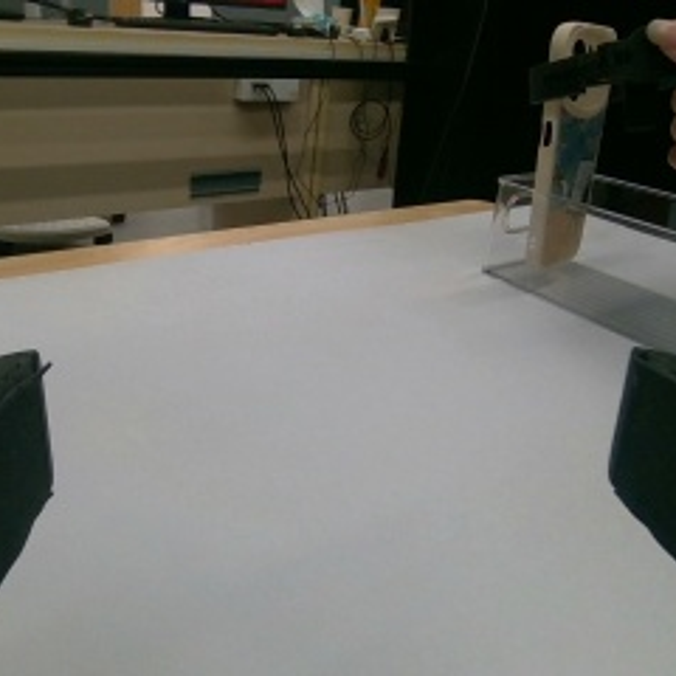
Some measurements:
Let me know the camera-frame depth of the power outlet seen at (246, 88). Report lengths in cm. approximately 154.2 centimeters
